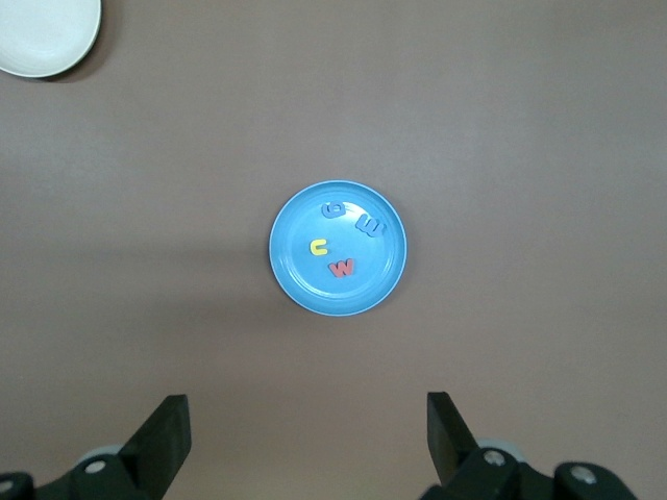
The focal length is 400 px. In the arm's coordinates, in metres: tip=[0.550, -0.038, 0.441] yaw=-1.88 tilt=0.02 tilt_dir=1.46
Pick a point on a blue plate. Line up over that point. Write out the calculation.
Blue plate: at (337, 244)
Spot straight below the gripper: (332, 256)
Error right in the picture ~ 0.007 m
Error up in the picture ~ 0.018 m
Picture right, in the arm's axes = (cos(yaw), sin(yaw)) = (cos(-1.88), sin(-1.88)) = (-0.304, -0.953)
Picture up, in the arm's axes = (-sin(yaw), cos(yaw)) = (0.953, -0.304)
Move = error right * picture right + error up * picture up = 0.007 * (-0.304, -0.953) + 0.018 * (0.953, -0.304) = (0.015, -0.012) m
New position = tip + move = (0.550, -0.038) + (0.015, -0.012) = (0.565, -0.050) m
Length of the move = sqrt(0.015**2 + (-0.012)**2) = 0.019 m
Already lined up (within 0.02 m)? 0.019 < 0.02, so yes
